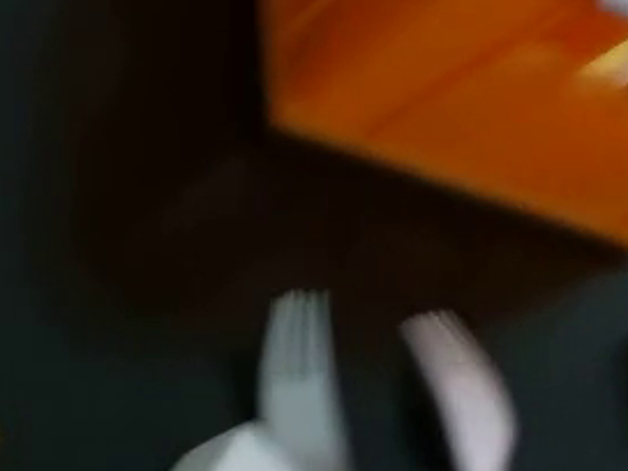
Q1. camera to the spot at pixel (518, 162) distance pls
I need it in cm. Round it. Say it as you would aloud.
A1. forty-nine centimetres

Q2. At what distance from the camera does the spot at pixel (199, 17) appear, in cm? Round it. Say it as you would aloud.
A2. forty-six centimetres

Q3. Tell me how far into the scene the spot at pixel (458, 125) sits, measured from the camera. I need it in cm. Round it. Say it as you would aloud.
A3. forty-six centimetres

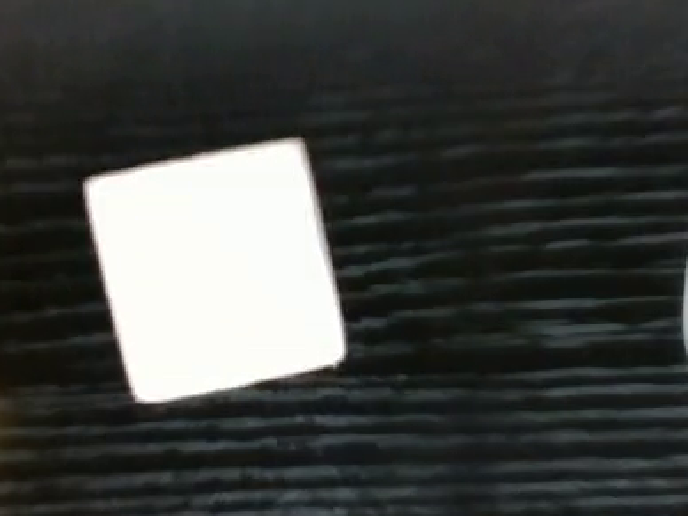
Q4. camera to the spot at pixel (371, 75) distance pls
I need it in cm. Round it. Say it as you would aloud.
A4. twenty-one centimetres

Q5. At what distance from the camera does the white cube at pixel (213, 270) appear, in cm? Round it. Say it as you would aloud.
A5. eighteen centimetres

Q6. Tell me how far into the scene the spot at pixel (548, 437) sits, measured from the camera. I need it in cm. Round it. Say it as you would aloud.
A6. twenty-two centimetres

